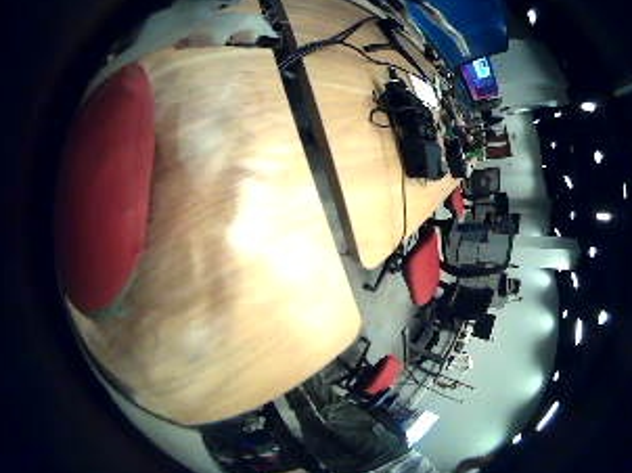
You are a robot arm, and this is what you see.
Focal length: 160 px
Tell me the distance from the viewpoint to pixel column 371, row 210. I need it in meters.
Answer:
0.224
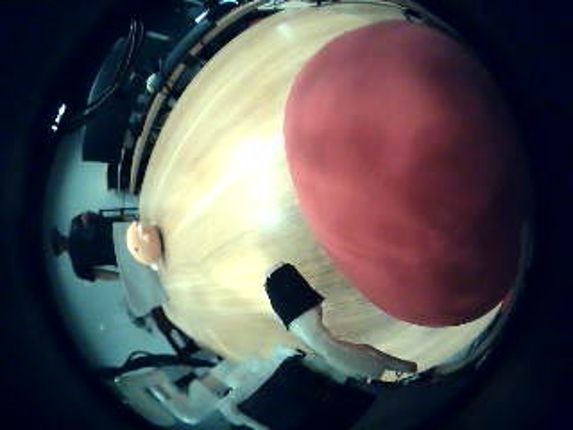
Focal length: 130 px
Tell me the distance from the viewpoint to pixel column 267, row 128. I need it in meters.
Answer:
0.118
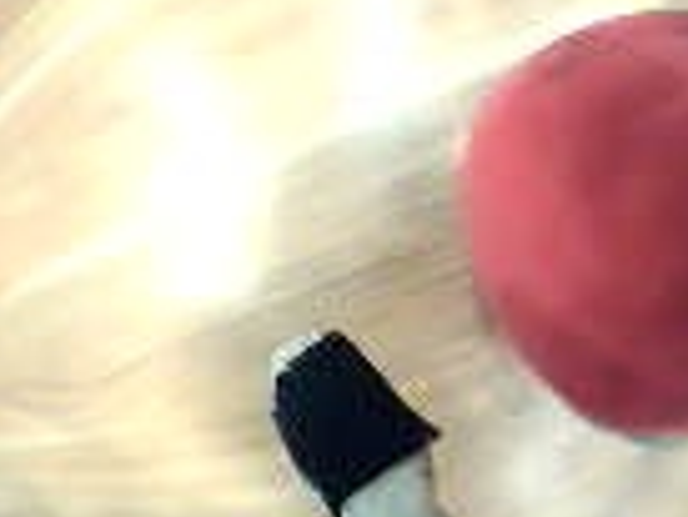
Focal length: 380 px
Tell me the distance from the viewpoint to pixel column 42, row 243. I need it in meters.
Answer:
0.208
